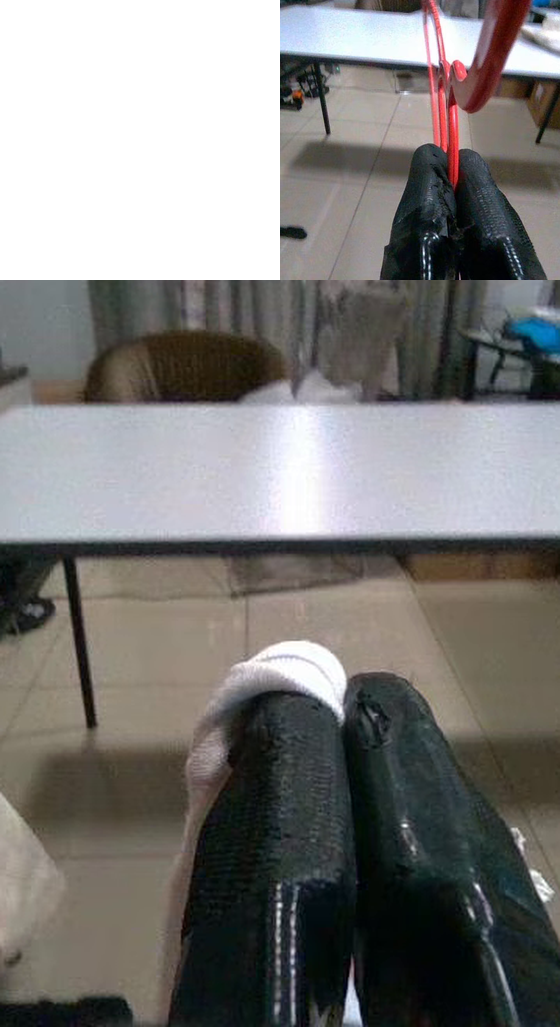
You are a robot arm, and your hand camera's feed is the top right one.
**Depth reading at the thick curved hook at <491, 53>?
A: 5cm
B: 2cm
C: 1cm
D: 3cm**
A

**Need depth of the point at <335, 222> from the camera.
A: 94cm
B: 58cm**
A

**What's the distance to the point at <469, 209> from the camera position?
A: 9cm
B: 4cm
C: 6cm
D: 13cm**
C

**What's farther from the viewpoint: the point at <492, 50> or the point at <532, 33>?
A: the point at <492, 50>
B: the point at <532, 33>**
B

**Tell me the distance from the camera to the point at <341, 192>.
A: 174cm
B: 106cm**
B

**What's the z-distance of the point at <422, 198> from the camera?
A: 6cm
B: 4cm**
A

